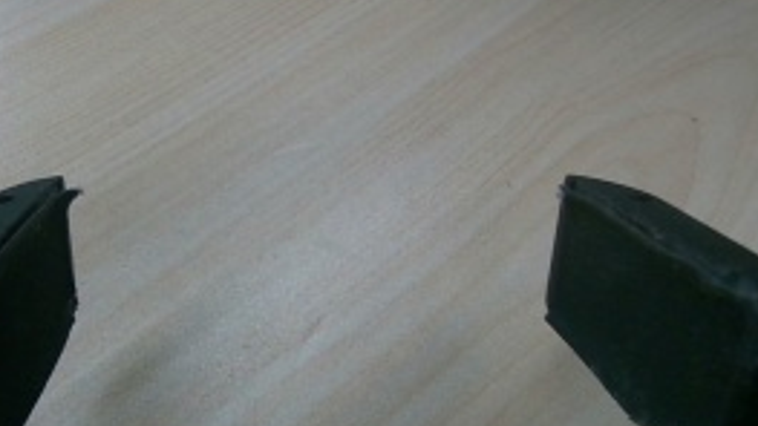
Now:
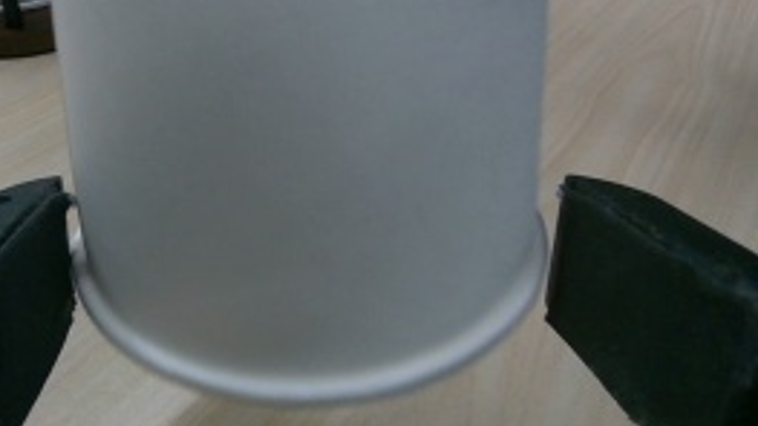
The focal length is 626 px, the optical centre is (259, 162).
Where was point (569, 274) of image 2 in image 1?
on the gripper
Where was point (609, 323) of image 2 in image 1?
on the gripper
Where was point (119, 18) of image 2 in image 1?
out of view
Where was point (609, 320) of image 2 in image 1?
on the gripper
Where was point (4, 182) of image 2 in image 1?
out of view
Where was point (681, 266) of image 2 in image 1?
on the gripper
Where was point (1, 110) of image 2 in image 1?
out of view
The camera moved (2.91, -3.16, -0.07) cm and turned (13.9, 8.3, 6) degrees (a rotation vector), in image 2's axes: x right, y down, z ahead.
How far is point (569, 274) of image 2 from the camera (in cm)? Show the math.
Match in image 1: it moves with the camera, so can't triangulate
Estimated depth ≈ 8.6 cm
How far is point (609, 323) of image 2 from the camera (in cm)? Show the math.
Match in image 1: it moves with the camera, so can't triangulate
Estimated depth ≈ 7.9 cm
